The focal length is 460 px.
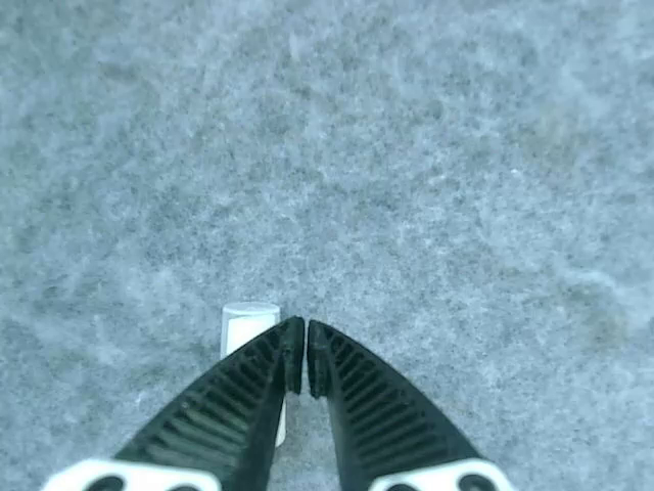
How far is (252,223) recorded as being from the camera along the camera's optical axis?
14.4 cm

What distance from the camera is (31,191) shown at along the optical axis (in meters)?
0.15

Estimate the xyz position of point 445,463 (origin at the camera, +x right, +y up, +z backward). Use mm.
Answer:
(18, -37, -79)

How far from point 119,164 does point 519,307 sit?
13.2 centimetres

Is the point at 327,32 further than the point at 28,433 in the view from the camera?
No

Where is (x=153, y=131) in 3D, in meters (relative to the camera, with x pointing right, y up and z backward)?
(-0.057, 0.036, -0.144)

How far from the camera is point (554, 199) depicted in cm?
13.4

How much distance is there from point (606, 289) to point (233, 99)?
12.5 cm

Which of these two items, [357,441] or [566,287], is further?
[566,287]

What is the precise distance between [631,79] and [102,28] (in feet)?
0.51

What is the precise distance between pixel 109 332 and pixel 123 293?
15 mm

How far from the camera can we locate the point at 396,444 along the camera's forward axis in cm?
8.5

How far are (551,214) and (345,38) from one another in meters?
0.08

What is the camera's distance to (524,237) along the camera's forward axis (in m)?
0.14

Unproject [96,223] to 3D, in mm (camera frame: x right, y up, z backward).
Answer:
(-78, 7, -149)

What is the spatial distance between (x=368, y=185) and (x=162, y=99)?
0.07 m

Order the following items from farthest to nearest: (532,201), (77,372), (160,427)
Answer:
(77,372)
(532,201)
(160,427)

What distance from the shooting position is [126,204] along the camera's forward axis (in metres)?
0.15

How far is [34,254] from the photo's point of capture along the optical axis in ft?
0.50

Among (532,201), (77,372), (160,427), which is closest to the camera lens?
(160,427)

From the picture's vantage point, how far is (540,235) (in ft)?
0.45

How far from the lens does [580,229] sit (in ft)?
0.44

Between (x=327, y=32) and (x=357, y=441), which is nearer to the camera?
(x=357, y=441)
